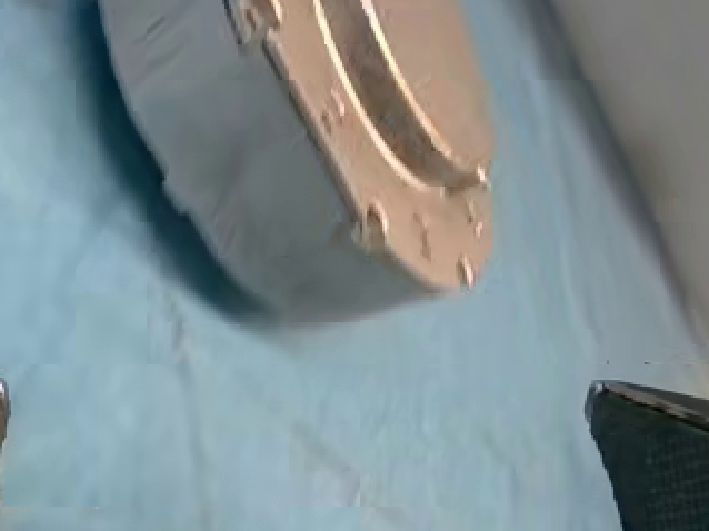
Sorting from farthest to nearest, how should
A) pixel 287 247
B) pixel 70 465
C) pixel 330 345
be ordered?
pixel 330 345 → pixel 287 247 → pixel 70 465

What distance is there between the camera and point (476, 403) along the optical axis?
0.23 metres

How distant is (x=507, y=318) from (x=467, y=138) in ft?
0.41

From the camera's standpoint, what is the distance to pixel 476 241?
0.17 m

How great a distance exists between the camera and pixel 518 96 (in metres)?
0.36

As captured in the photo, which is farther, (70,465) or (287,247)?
(287,247)

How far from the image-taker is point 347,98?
0.444 ft

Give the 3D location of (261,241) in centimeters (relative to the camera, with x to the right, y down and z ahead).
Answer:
(-1.5, -0.4, 13.8)

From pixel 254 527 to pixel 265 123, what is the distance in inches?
2.48

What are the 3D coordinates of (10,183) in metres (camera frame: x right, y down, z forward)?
(-0.046, -0.011, 0.112)

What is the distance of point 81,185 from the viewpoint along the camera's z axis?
0.406ft

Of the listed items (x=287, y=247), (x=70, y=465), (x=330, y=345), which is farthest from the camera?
(x=330, y=345)

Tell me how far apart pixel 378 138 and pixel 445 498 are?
0.312ft

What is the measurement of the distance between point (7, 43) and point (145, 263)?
0.04m

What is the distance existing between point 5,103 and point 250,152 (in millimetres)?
35

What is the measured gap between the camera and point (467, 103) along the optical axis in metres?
0.17

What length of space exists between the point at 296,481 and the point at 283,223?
47 millimetres

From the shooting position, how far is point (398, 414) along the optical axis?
192 mm

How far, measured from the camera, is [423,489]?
7.56 inches

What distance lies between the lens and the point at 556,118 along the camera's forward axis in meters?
0.40

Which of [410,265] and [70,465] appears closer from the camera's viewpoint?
[70,465]

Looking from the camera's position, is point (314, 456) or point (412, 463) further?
point (412, 463)

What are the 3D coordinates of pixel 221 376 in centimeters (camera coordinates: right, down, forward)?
(-2.2, 1.8, 14.0)
